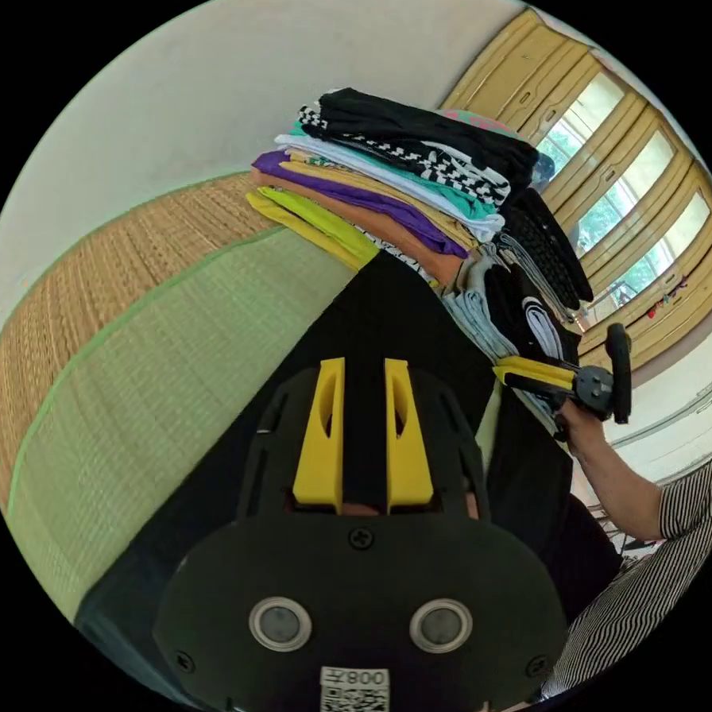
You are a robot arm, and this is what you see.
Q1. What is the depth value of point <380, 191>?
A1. 26.2 centimeters

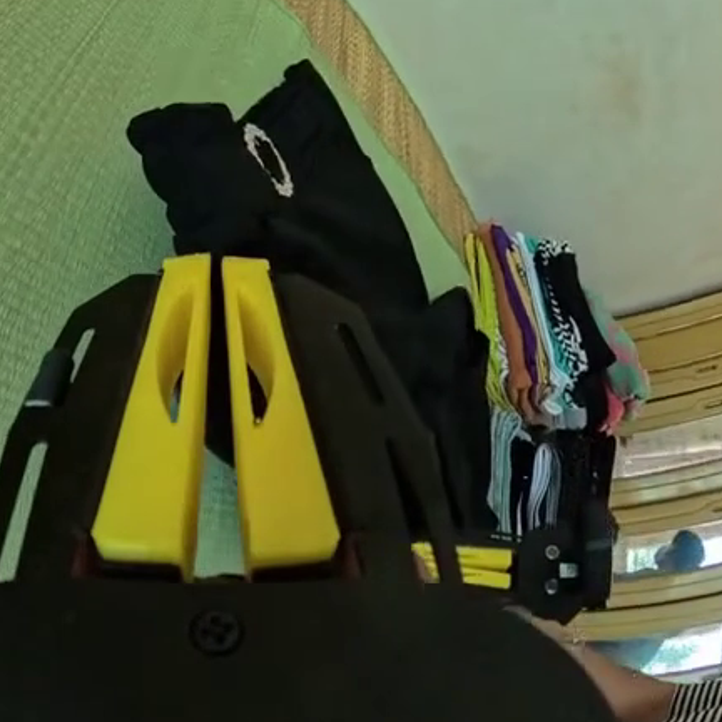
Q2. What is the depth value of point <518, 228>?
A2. 143.3 centimeters

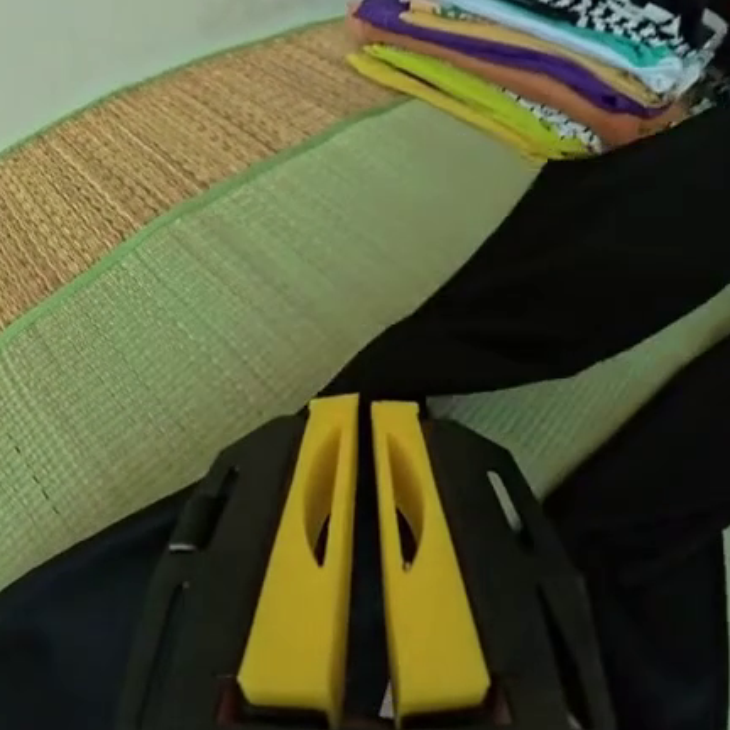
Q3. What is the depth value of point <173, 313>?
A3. 37.7 centimeters

